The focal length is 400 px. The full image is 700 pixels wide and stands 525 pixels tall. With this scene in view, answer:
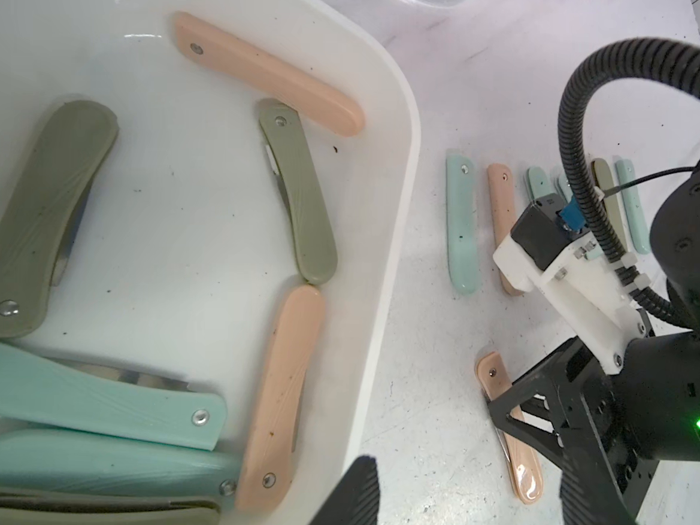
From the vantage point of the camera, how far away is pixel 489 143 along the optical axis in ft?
1.025

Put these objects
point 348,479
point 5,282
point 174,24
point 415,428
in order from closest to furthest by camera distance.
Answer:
point 348,479 < point 5,282 < point 174,24 < point 415,428

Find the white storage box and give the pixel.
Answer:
(395, 142)

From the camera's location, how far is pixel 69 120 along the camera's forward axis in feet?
0.688

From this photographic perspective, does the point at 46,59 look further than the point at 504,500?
No

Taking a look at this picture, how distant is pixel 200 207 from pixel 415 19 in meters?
0.209

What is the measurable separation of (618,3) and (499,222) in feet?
1.248

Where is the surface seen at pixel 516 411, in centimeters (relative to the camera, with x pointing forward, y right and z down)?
(25.9, 11.3, 9.5)

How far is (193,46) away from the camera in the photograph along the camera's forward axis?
9.04 inches

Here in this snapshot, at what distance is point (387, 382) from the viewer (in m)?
0.253

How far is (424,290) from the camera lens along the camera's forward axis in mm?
271

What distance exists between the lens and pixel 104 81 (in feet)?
0.728

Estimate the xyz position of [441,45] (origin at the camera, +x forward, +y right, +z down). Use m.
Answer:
(0.309, 0.074, -0.164)

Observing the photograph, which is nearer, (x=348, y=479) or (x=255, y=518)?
(x=348, y=479)

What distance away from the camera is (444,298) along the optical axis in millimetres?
276

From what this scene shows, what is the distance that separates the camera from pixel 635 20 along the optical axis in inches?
17.19

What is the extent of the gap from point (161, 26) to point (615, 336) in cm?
27.4

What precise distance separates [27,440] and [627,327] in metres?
0.264
